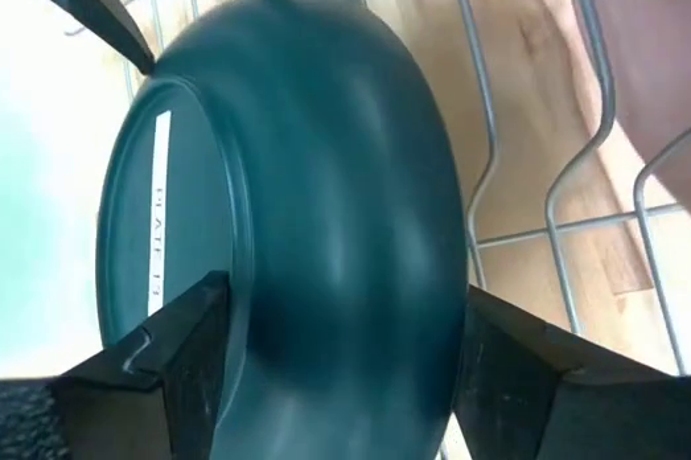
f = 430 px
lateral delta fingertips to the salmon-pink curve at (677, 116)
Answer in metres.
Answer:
Right by 0.122 m.
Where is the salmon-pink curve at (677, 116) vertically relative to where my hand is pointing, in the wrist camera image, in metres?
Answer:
Up by 0.036 m.
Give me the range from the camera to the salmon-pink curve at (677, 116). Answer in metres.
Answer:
Roughly 0.151 m.
